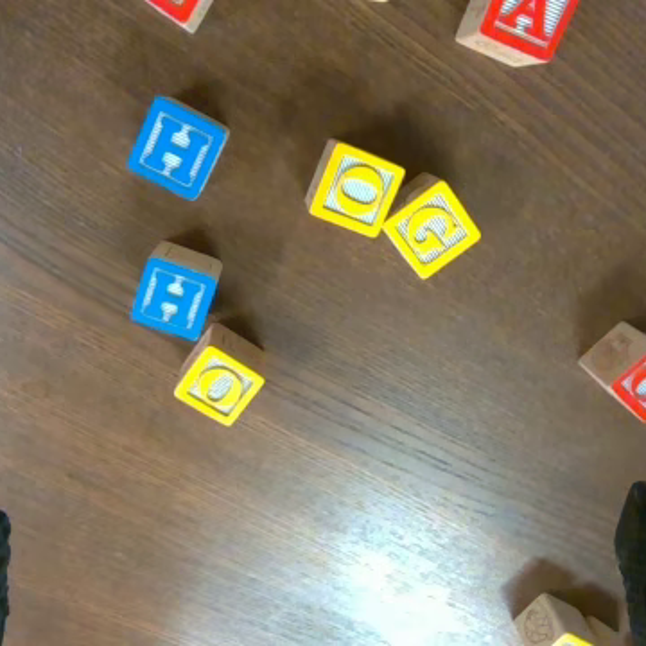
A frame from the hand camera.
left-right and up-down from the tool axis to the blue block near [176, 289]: Left by 4.9 cm, down by 2.2 cm
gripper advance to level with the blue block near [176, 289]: 15.4 cm
